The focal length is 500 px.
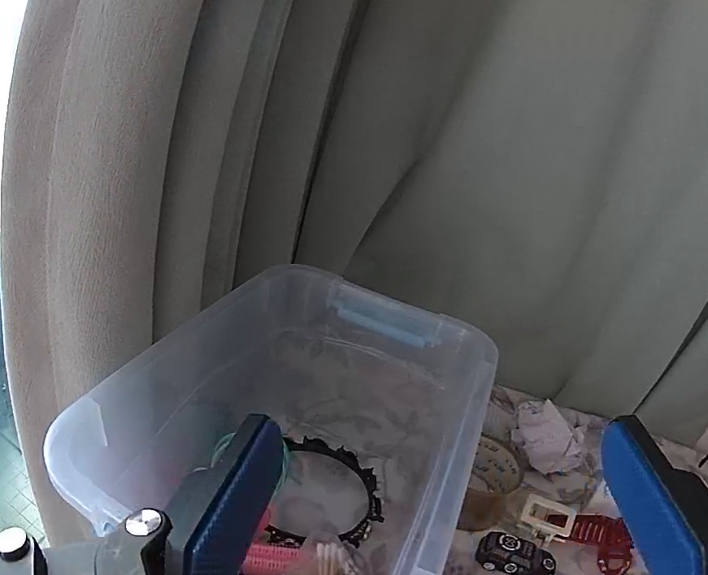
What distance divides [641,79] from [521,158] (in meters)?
0.153

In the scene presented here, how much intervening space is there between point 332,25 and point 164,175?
270 millimetres

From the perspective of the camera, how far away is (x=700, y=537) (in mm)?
59

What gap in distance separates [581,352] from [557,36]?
36.2 centimetres

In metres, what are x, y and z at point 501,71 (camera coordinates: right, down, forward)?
(0.135, -0.208, 0.427)

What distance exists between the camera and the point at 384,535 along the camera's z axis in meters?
0.393

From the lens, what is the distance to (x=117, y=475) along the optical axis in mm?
268

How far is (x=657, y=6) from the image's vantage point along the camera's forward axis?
361 mm

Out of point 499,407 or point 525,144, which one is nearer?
point 525,144

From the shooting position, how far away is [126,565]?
2.57 inches

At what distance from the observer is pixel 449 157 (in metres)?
0.490

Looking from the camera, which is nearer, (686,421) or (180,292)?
(180,292)

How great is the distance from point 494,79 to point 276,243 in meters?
0.297

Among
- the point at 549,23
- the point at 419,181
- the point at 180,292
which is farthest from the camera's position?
the point at 419,181

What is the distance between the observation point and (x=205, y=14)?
0.258m

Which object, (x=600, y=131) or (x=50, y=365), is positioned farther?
(x=600, y=131)

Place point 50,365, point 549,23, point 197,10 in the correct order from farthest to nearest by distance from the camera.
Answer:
point 549,23, point 50,365, point 197,10

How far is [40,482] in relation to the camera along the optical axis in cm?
29.6

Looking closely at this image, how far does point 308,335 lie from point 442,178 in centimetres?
21.1

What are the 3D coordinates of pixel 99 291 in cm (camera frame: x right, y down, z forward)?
(-14.5, 0.2, 25.6)

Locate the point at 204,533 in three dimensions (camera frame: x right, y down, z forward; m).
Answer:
(-0.027, 0.042, 0.076)

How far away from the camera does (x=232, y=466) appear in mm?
95

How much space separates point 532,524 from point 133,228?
15.72 inches
